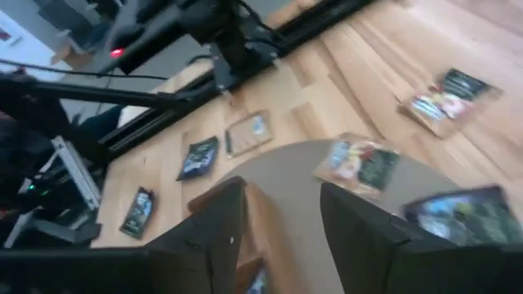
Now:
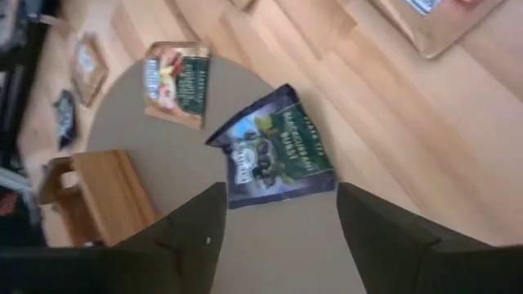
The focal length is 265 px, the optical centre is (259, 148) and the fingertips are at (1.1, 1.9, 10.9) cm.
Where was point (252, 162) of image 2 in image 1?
[445, 234]
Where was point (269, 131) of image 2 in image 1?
[467, 214]
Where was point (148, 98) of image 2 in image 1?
[325, 165]
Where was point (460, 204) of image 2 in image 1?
out of view
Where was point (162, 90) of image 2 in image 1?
[345, 163]
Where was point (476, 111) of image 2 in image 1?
out of view
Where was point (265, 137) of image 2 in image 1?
[458, 219]
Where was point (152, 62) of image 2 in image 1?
[342, 143]
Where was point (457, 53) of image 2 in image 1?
out of view
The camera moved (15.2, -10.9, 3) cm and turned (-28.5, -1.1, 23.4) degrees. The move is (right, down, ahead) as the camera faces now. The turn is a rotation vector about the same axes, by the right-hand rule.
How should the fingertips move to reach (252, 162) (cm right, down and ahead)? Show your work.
Same point in image 1: (445, 234)
Lens distortion: small
With the camera's turn undone = (445, 234) rotated by (28.5, 1.1, -23.4) degrees = (452, 16)
Shift in x = 452 - 252 = 200 px
Pixels from centre = 452 - 259 = 193 px
Depth = (focal length * move right - pixels from centre * move ahead) / shift = (265 * 15.2 - 193 * 3) / 200 = (4028 - 579) / 200 = 3449 / 200 = 17.2 cm
Right of the camera = (x - centre x) * depth / focal length = (252 - 259) * 17.2 / 265 = -0.5 cm
Down from the camera = (y - centre y) * depth / focal length = (162 - 148) * 17.2 / 265 = 0.9 cm
From the fingertips = (right, down, depth) - fingertips = (-0.5, 0.9, 17.2) - (1.1, 1.9, 10.9) = (-1.6, -1.0, 6.3) cm
Between the fingers? no
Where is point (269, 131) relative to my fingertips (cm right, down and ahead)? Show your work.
Same point in image 1: (467, 214)
Lens distortion: small
With the camera's turn undone = (467, 214) rotated by (28.5, 1.1, -23.4) degrees = (475, -17)
Shift in x = 475 - 269 = 206 px
Pixels from centre = 475 - 259 = 216 px
Depth = (focal length * move right - pixels from centre * move ahead) / shift = (265 * 15.2 - 216 * 3) / 206 = (4028 - 648) / 206 = 3380 / 206 = 16.4 cm
Right of the camera = (x - centre x) * depth / focal length = (269 - 259) * 16.4 / 265 = 0.6 cm
Down from the camera = (y - centre y) * depth / focal length = (131 - 148) * 16.4 / 265 = -1.1 cm
From the fingertips = (right, down, depth) - fingertips = (0.6, -1.1, 16.4) - (1.1, 1.9, 10.9) = (-0.5, -3.0, 5.5) cm
Between the fingers? no
